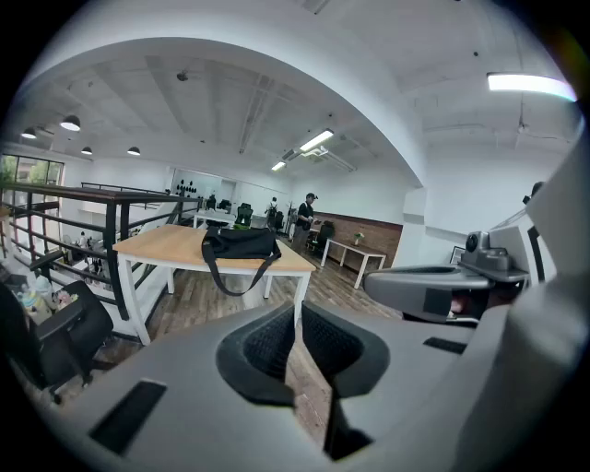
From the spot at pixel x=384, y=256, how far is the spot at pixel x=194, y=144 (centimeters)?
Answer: 787.8
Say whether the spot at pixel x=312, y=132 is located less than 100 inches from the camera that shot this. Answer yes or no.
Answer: No.
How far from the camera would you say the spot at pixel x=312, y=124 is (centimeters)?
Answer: 293.3
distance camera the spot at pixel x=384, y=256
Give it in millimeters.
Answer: 2635
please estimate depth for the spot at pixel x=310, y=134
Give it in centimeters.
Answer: 336.3
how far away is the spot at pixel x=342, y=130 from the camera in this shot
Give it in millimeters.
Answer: 2499
